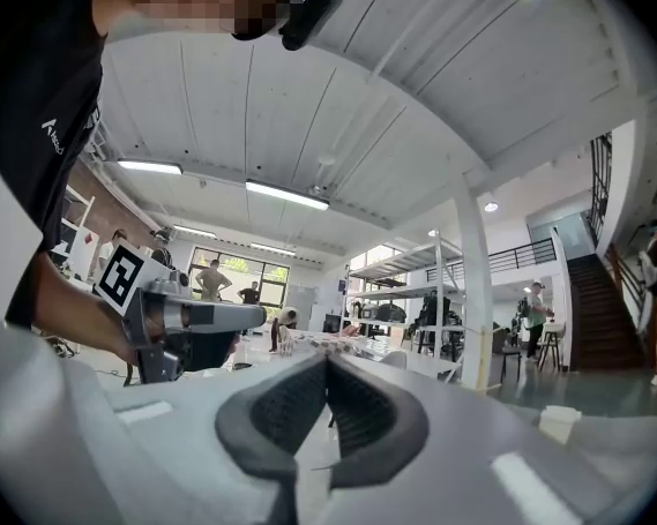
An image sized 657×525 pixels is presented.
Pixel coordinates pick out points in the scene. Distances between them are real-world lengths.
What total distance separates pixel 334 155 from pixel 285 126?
61.2cm

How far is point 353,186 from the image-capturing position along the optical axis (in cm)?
236.6

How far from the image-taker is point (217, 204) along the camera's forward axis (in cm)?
313.4

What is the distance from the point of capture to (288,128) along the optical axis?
1576 mm

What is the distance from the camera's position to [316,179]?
2.12m

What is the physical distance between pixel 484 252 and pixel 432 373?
52.02 inches

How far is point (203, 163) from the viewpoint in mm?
2047

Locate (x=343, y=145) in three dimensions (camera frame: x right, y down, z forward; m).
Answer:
(0.165, -1.299, 1.734)

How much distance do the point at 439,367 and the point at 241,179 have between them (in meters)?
3.30

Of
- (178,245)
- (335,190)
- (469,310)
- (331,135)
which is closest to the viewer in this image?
(469,310)

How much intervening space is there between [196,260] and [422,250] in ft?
20.55

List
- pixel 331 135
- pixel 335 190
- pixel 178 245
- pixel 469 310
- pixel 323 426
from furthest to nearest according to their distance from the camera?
pixel 178 245, pixel 335 190, pixel 331 135, pixel 469 310, pixel 323 426

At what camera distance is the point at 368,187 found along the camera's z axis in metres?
2.34

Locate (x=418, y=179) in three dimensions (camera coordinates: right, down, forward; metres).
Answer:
(1.173, -1.094, 2.012)

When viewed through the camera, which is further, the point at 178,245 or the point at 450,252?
the point at 178,245

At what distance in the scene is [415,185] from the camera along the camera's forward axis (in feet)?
6.95

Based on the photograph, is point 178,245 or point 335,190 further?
point 178,245

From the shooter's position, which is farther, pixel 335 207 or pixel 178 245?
pixel 178 245

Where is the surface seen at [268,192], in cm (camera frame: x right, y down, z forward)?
(-77.9, -91.8, 211.8)

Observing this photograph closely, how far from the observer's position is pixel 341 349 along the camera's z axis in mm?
1704

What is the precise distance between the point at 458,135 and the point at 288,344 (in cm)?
261.0

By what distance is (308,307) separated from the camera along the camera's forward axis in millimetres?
5753

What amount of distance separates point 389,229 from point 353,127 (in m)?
1.90
